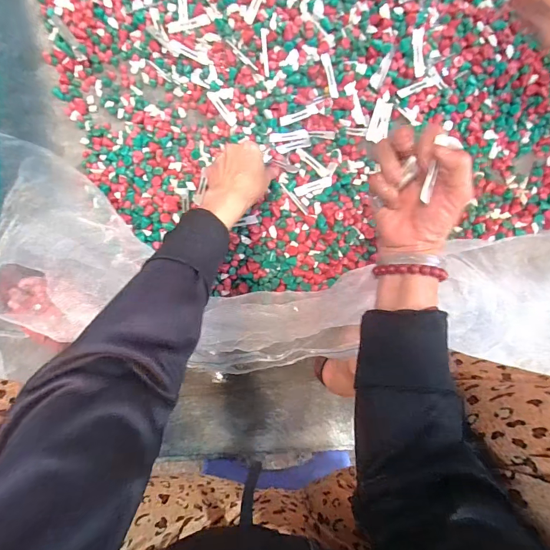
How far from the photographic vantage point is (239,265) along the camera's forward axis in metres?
0.495

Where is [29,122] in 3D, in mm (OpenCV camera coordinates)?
(-358, -222, 517)

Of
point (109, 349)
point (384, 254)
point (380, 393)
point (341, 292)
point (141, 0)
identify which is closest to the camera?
point (109, 349)

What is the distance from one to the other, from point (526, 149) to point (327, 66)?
323 mm

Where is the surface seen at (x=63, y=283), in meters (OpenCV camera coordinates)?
(-0.223, 0.009, 0.374)

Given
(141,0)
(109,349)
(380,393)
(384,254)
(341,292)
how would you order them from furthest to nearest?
1. (141,0)
2. (341,292)
3. (384,254)
4. (380,393)
5. (109,349)

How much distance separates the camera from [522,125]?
528 mm

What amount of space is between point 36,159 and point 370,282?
1.531ft

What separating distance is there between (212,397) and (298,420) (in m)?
0.137

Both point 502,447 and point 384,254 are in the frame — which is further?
point 384,254

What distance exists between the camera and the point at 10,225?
0.407 m

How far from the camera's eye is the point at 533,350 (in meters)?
0.553

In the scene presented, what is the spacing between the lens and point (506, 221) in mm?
535

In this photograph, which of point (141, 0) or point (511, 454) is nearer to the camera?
point (511, 454)

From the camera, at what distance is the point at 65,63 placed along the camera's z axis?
19.80 inches

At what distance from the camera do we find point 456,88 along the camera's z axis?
51.7 centimetres

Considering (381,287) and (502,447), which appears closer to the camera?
(502,447)

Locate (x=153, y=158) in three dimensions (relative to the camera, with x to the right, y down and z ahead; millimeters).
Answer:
(-172, -166, 505)

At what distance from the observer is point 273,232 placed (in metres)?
0.491

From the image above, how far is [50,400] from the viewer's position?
204 mm

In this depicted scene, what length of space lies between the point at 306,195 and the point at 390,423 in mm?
327

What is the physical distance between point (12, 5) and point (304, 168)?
0.472 meters

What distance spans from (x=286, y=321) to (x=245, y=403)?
199 mm
